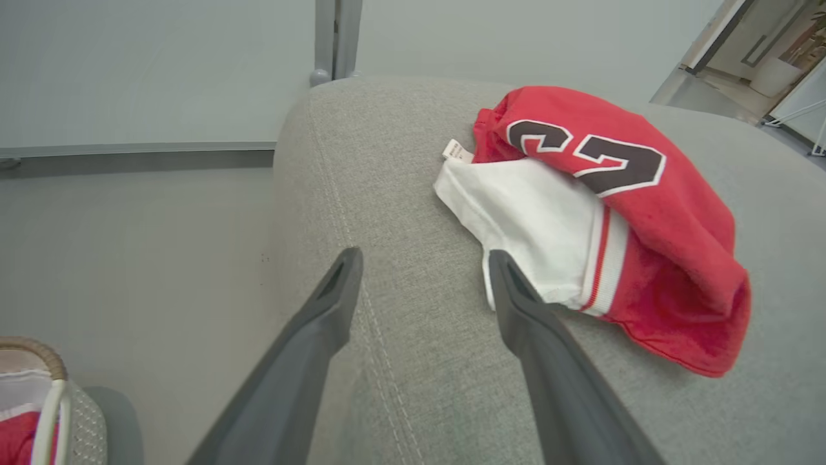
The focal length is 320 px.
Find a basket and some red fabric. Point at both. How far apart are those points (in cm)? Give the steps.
Basket: pixel (81, 427), depth ≈ 28.5 cm
Red fabric: pixel (681, 305), depth ≈ 16.1 cm
Difference across the image ≈ 48.3 cm
Depth difference = 28.5 − 16.1 = 12.4 cm
Distance = √(difference across the image² + depth difference²) = √(48.3² + 12.4²) = 49.9 cm
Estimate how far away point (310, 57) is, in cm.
57.8
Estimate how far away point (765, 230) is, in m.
0.30
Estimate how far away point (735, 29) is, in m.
3.10
